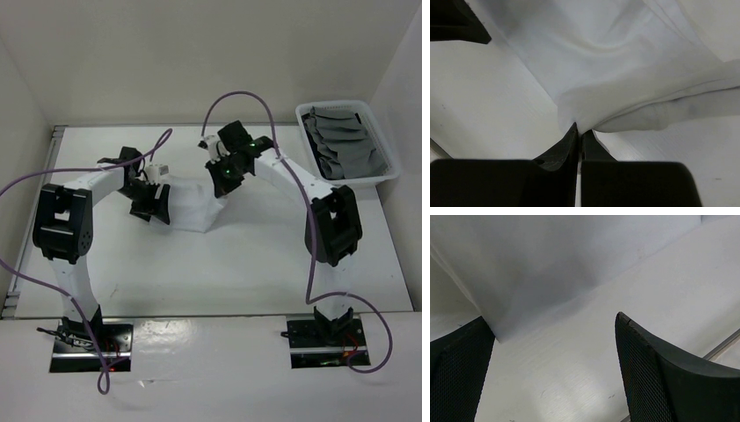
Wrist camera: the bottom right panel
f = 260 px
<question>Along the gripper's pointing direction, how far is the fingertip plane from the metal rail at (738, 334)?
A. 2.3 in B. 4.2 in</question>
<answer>B. 4.2 in</answer>
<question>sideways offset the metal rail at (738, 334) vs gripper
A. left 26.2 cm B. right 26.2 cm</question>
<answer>B. right 26.2 cm</answer>
